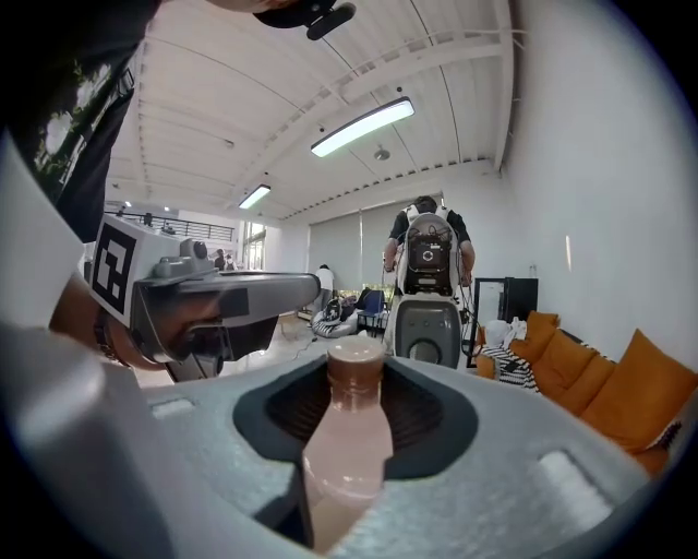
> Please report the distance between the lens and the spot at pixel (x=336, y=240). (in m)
4.35 m
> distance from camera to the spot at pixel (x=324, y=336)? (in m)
3.07 m
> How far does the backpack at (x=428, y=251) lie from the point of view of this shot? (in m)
0.84 m
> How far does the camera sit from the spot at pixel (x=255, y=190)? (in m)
2.64 m
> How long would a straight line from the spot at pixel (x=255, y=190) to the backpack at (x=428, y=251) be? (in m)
3.23 m
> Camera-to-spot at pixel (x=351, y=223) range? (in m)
4.05 m
